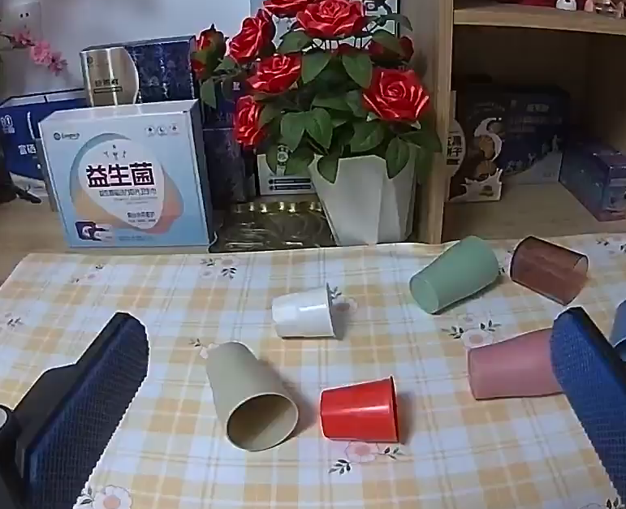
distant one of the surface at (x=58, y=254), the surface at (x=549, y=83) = the surface at (x=549, y=83)
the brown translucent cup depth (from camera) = 60.9 centimetres
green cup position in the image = (x=454, y=273)
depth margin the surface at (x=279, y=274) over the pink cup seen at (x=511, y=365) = 25.2 centimetres
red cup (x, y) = (x=360, y=410)
